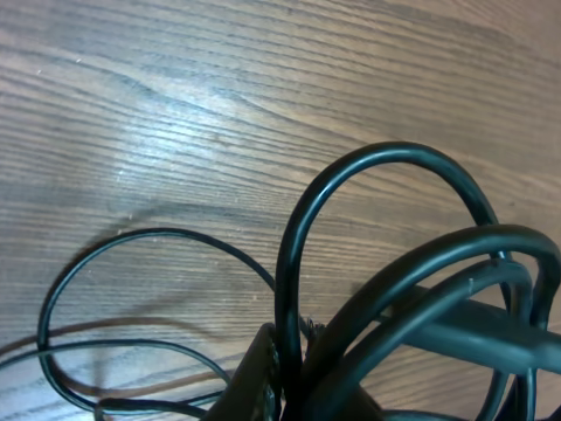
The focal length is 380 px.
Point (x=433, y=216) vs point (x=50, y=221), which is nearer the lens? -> Point (x=50, y=221) is closest.
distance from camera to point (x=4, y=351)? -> Depth: 8.2 inches.
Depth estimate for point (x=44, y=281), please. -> 8.3 inches, roughly.
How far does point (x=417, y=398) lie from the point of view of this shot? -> I'd estimate 13.6 inches.
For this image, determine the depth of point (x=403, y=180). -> Somewhere near 12.3 inches.
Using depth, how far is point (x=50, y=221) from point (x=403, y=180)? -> They're about 9.8 inches apart.
